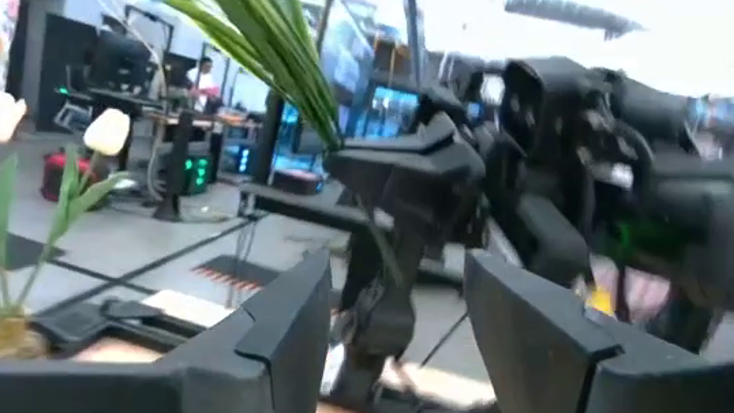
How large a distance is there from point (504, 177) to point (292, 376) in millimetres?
200

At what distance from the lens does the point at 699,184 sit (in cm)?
22.7

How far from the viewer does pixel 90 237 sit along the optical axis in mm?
3047

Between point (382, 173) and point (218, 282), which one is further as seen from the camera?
point (218, 282)

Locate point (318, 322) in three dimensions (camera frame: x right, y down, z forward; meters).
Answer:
(-0.010, 0.023, 0.089)

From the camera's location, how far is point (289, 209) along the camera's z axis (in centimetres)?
123.5

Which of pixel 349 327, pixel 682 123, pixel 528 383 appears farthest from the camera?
pixel 349 327

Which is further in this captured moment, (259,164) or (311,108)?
(259,164)

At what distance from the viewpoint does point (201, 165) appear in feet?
14.998

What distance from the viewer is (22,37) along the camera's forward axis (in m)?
4.544

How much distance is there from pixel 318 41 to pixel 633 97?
918 millimetres

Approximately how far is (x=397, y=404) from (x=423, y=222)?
1.492 ft

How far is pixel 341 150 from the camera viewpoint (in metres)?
0.241

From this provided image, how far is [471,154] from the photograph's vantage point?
24.3 centimetres

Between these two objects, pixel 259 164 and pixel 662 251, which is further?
pixel 259 164

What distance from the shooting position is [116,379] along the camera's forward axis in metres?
0.034

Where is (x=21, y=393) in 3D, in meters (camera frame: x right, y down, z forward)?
(-0.027, 0.015, 0.034)

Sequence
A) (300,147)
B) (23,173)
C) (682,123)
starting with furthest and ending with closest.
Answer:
(23,173) > (300,147) > (682,123)

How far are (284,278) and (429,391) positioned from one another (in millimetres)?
666

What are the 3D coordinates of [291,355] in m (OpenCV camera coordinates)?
(-0.012, 0.023, 0.069)

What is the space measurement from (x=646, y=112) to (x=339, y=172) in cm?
19.1

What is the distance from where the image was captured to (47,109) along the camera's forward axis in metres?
4.664

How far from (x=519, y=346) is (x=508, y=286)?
0.011 metres
